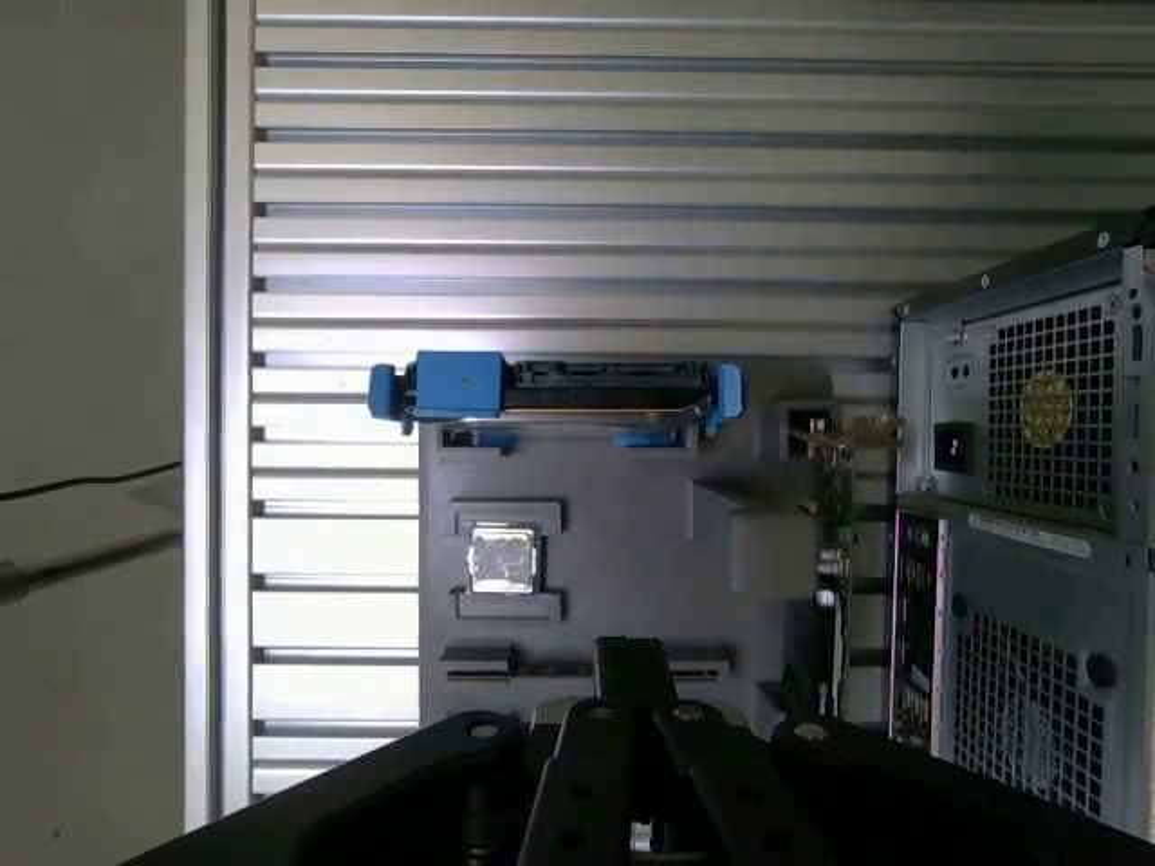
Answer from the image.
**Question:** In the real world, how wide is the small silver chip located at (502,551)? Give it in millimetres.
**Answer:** 35

